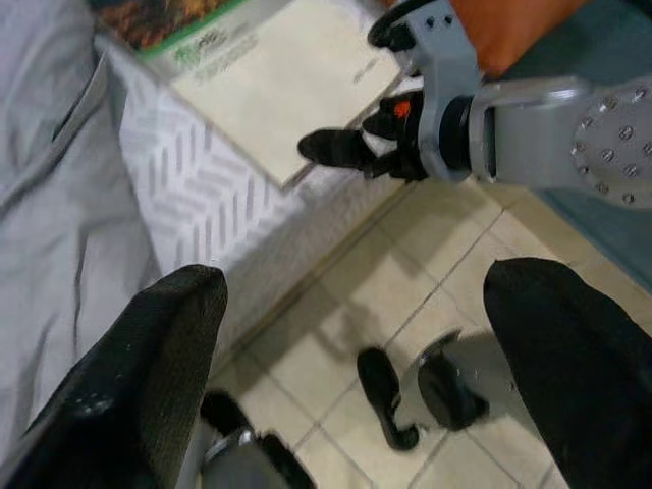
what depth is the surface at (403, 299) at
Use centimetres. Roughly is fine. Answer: roughly 81 cm
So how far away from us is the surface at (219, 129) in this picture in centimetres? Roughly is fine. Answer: roughly 35 cm
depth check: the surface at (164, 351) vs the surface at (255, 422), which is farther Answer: the surface at (255, 422)
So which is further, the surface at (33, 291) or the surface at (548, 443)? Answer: the surface at (33, 291)
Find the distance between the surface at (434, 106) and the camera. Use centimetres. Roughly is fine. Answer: roughly 25 cm
